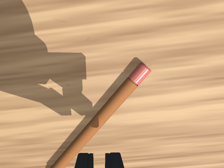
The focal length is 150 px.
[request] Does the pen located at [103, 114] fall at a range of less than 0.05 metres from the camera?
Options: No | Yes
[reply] No
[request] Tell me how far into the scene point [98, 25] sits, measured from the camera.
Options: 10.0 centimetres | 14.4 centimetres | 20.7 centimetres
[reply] 10.0 centimetres
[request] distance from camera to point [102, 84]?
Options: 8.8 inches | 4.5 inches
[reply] 4.5 inches
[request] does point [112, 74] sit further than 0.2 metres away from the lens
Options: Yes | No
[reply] No
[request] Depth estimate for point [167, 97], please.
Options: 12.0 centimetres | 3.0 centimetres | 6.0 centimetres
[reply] 12.0 centimetres
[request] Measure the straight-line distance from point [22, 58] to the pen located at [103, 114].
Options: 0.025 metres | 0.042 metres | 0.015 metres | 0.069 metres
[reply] 0.069 metres
